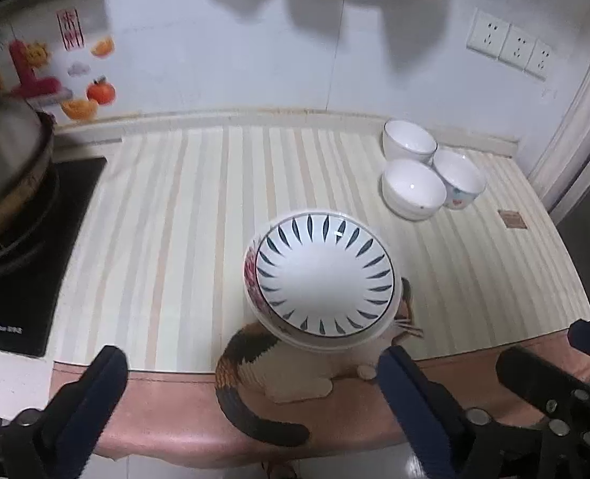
distance camera the spot at pixel (398, 384)
(in cm)
9.6 centimetres

I want to know how far the spot at pixel (113, 48) is from the spot at pixel (514, 191). (in cm)
90.6 centimetres

What distance separates the spot at pixel (335, 298) from the camera (cm)?
41.8 centimetres

How far off is the spot at pixel (113, 48) from whoever took this picture (cm)?
45.4 centimetres

Judging from the image, how far is the spot at pixel (398, 384) from the spot at pixel (135, 327) (cm)?
37.6 centimetres

What's the distance between the spot at pixel (95, 0) and the spot at pixel (335, 298) (cm)?
61.6 centimetres

Work out how far the spot at pixel (95, 0) is from the camera's viewpoint. (in cm)
36.7 centimetres

